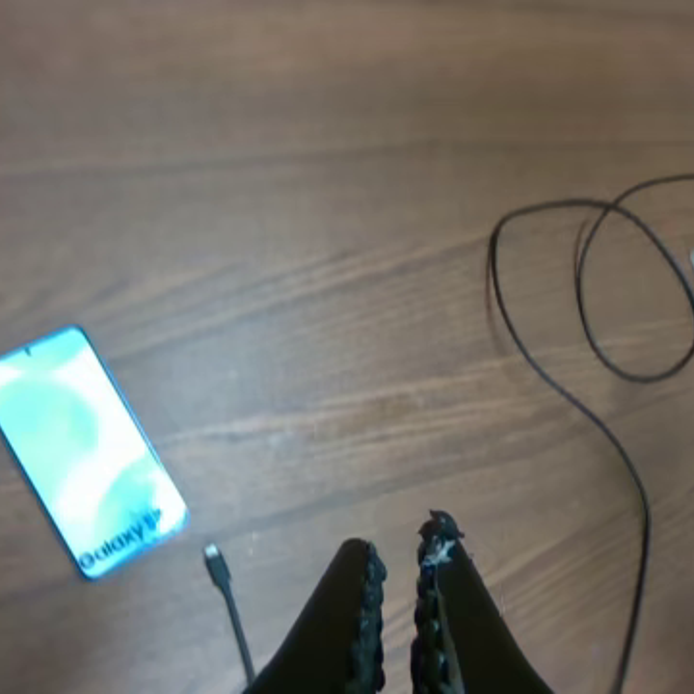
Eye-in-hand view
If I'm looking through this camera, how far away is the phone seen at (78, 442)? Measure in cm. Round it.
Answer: 41
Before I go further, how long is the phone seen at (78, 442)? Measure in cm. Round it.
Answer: 16
